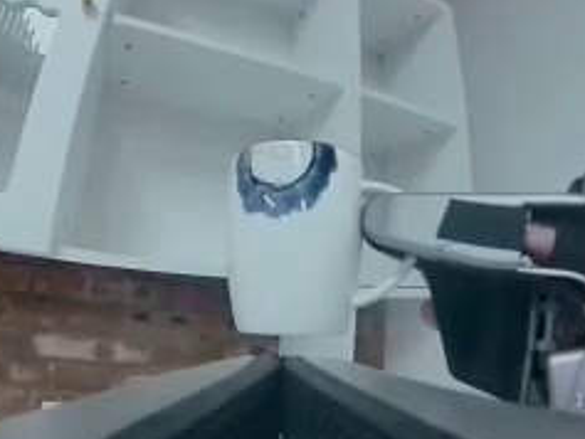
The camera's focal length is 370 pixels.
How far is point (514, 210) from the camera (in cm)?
13.8
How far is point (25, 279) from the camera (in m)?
0.61
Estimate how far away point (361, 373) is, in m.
0.10
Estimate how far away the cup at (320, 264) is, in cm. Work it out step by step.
True size ≈ 9.7 cm
Edge pixels: (320, 144), (320, 334)
Size in the image = 334 - 144 = 190 px
Depth = focal length × true size / size in the image = 370 × 9.7 / 190 = 18.9 cm
